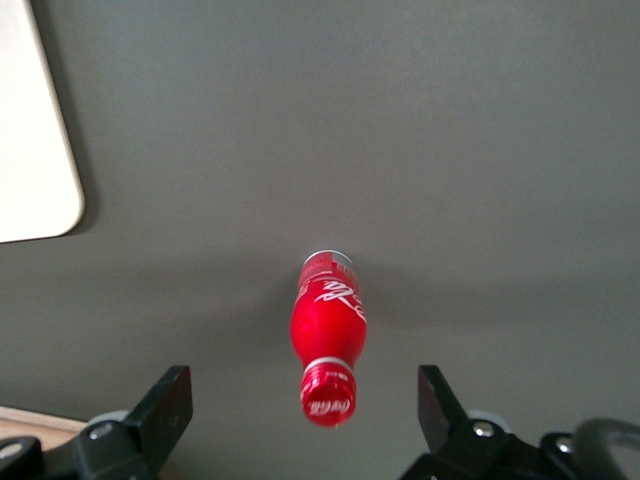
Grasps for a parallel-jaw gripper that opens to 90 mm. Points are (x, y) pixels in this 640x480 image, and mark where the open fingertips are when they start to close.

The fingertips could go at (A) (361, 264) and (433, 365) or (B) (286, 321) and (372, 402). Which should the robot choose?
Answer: B

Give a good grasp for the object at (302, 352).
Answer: [[282, 356], [373, 352]]

